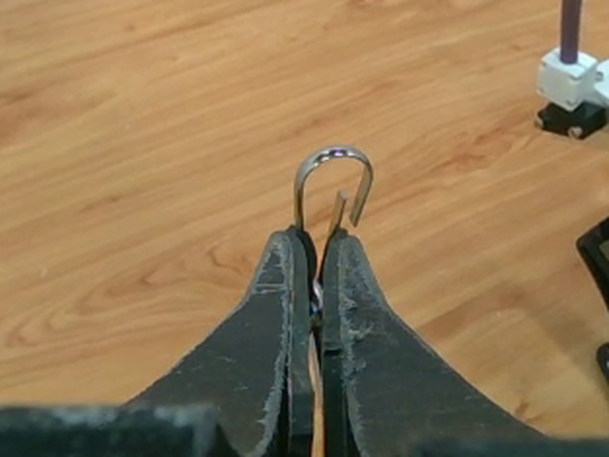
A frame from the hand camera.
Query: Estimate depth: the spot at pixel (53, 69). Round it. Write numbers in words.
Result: twenty-four inches
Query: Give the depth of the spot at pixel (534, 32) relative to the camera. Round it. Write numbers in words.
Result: twenty-five inches
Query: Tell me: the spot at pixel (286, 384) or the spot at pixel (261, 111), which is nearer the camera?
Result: the spot at pixel (286, 384)
